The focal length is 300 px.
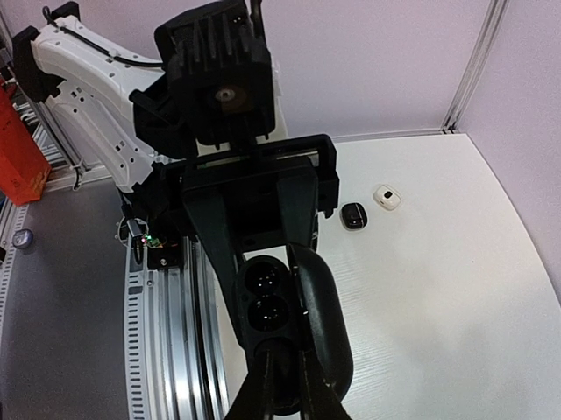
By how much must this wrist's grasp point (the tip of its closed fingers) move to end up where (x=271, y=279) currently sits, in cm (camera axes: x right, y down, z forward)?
(-0.5, -2.5, 2.4)

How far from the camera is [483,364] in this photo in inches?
15.43

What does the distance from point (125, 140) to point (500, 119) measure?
79.5cm

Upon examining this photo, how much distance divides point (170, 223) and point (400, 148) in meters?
0.542

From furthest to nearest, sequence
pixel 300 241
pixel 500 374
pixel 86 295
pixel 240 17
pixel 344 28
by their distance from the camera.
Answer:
pixel 344 28 → pixel 86 295 → pixel 500 374 → pixel 240 17 → pixel 300 241

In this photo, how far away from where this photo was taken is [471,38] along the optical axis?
1.782ft

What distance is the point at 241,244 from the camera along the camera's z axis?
180mm

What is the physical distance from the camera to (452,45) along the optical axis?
21.96 inches

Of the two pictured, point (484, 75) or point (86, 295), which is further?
point (484, 75)

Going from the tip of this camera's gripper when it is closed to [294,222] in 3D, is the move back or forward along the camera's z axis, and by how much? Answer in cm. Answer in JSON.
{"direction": "forward", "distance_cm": 4.2}

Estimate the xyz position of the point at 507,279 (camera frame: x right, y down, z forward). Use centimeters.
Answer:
(46.0, 14.3, 47.8)

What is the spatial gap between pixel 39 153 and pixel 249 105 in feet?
2.645

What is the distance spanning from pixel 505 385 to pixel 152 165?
0.714 m

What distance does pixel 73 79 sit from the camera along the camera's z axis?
0.255 meters

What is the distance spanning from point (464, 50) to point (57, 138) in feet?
3.282

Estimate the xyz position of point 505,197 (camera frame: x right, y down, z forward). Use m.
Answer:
(0.551, -0.030, 0.594)

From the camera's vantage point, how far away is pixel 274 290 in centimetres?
11.3

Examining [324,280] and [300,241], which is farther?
[300,241]

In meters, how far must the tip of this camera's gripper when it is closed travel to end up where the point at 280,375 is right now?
0.006

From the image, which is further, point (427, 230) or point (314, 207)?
point (427, 230)

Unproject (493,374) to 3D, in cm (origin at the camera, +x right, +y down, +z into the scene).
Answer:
(37.3, 29.1, 37.9)

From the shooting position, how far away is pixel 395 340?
0.433 metres

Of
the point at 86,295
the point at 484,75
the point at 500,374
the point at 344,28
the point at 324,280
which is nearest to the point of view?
the point at 324,280

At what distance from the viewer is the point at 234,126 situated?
12.0 cm

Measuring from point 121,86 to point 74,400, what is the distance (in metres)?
0.510

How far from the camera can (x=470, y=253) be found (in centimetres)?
51.6

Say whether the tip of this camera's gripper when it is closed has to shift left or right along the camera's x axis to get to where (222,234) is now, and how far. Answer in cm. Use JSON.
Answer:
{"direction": "left", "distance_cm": 2.9}
